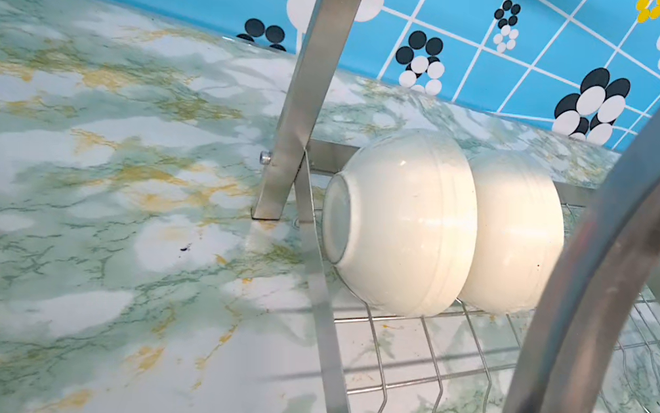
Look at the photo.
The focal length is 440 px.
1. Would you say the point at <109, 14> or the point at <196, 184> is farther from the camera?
My answer is the point at <109, 14>.
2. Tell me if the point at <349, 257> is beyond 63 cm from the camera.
no
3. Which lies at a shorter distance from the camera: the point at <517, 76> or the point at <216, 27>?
The point at <216, 27> is nearer the lens.
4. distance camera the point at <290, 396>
About 28.9 cm.
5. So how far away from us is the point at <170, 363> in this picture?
About 28.7 cm from the camera.
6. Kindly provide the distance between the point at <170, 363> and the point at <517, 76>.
Somewhere around 58.5 cm.
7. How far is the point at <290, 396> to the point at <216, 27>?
I get 40.4 cm.
